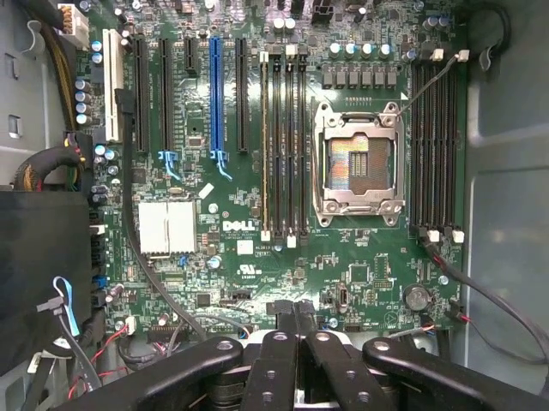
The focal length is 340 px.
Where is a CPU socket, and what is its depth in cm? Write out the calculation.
Pixel: (357, 145)
Edges: (358, 112), (358, 215)
Size in the image = 215 − 112 = 103 px
Real size ≈ 8.5 cm
Depth = focal length × real size ÷ size in the image = 340 × 8.5 ÷ 103 = 28.1 cm
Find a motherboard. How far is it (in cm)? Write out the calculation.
Pixel: (292, 180)
Edges: (94, 166), (463, 166)
Size in the image = 463 − 94 = 369 px
Real size ≈ 31.1 cm
Depth = focal length × real size ÷ size in the image = 340 × 31.1 ÷ 369 = 28.7 cm
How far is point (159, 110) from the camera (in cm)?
27.9
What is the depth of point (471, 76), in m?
0.28
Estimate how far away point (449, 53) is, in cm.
26.6
